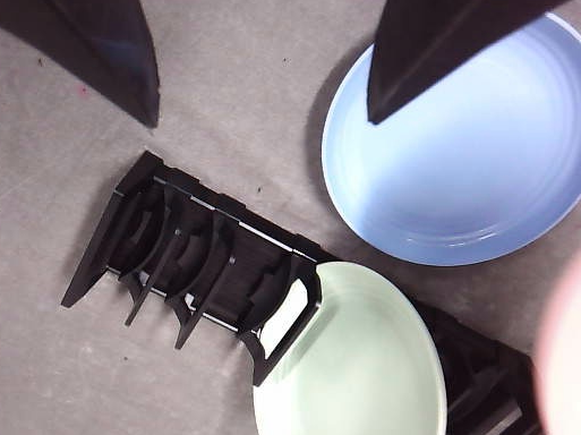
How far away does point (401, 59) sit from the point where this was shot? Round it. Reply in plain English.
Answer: Point (401, 59) has a depth from the camera of 10cm.
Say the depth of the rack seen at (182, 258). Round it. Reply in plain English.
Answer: In this image, the depth of the rack seen at (182, 258) is roughly 45cm.
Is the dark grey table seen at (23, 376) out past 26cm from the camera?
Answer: Yes
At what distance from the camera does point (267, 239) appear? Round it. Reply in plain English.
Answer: Measured from the camera, point (267, 239) is 43cm away.
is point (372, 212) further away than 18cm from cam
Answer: Yes
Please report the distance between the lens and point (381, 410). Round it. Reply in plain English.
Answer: Relative to the camera, point (381, 410) sits at a depth of 39cm.
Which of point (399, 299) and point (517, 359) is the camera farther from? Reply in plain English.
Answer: Of the two, point (399, 299) and point (517, 359), the farther is point (517, 359).
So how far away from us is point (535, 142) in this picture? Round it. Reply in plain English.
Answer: The z-distance from the camera to point (535, 142) is 40cm.
